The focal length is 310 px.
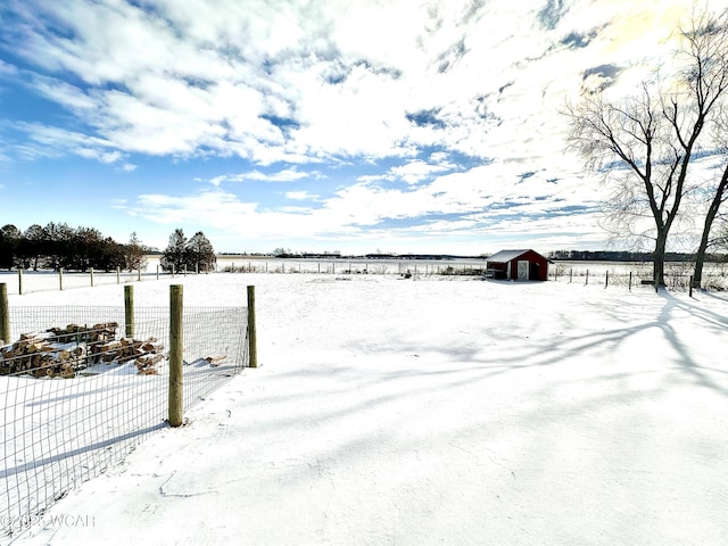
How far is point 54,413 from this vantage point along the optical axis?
3.48 meters

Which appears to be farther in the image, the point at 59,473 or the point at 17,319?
the point at 17,319

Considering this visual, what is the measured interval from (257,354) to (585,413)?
16.2 ft

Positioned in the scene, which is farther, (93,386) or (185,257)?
(185,257)

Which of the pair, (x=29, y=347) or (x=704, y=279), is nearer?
(x=29, y=347)

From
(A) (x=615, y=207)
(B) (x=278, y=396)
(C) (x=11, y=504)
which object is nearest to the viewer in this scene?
(C) (x=11, y=504)

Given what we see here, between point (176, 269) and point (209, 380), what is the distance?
31.0 metres

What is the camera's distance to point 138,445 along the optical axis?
114 inches

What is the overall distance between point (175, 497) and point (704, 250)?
87.2 ft

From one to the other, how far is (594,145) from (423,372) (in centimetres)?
2221

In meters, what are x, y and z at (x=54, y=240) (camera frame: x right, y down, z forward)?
(-29.80, -3.12, 29.66)

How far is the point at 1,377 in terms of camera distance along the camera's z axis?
4.08m

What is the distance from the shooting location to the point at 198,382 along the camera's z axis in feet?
14.8

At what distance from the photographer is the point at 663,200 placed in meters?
18.9

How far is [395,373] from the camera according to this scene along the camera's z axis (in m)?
4.62

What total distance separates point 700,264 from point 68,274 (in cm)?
4477

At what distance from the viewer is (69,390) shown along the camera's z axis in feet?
13.6

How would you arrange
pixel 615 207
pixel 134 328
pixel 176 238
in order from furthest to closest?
pixel 176 238
pixel 615 207
pixel 134 328

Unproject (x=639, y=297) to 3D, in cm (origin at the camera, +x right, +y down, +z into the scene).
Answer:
(1259, 112, 1408)

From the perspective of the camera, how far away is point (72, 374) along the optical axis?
4.84 m

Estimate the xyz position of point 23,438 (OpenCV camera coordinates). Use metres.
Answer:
(-3.28, 1.59, 2.97)

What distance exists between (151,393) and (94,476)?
5.90 ft

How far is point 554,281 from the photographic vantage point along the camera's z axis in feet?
76.6
